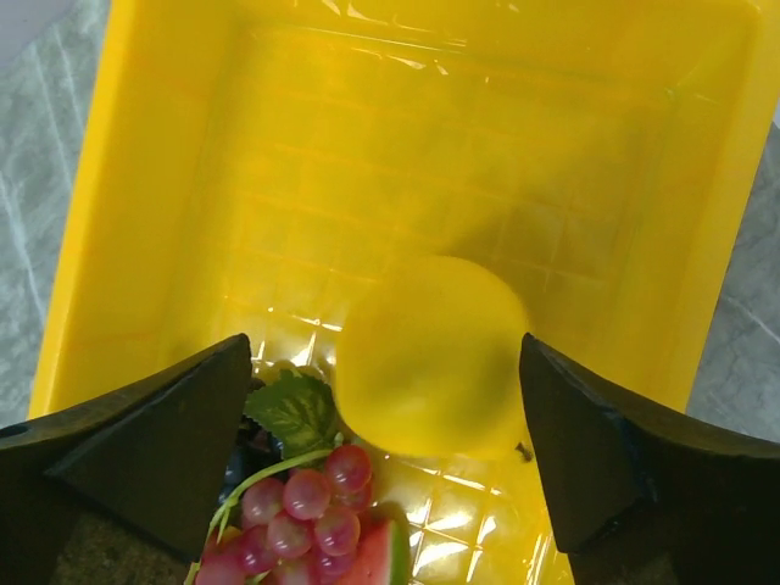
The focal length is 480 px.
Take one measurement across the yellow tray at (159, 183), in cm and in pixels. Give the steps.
True size ≈ 25.0 cm
Opposite edges: (72, 207), (742, 207)
Size in pixels = 742 - 72 = 670 px
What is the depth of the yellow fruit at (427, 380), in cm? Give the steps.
True size ≈ 7.1 cm
Opposite edges: (418, 457), (442, 256)
Size in pixels = √((442 - 418)² + (457 - 256)²) = 202 px
Distance = focal length · true size / size in pixels = 480 · 7.1 / 202 = 16.9 cm
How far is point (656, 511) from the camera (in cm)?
7.0
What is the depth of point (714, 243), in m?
0.155
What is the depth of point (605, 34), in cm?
18.2
